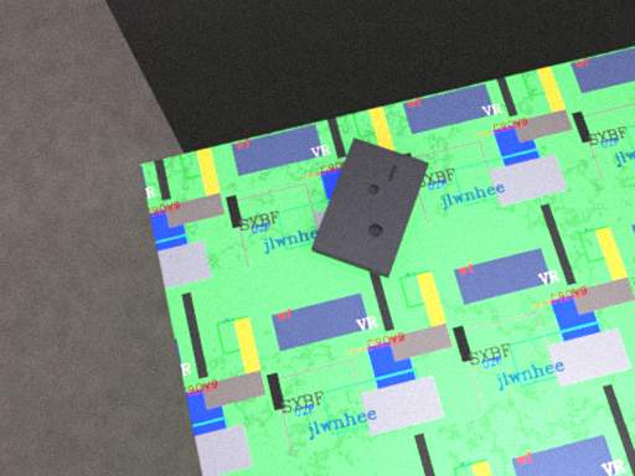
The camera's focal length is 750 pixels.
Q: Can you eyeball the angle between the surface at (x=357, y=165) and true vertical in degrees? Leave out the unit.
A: 90
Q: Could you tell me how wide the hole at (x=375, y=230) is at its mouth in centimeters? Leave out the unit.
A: 2
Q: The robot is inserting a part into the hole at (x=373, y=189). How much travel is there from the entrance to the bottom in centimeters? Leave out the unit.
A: 1
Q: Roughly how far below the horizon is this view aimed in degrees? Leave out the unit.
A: 75
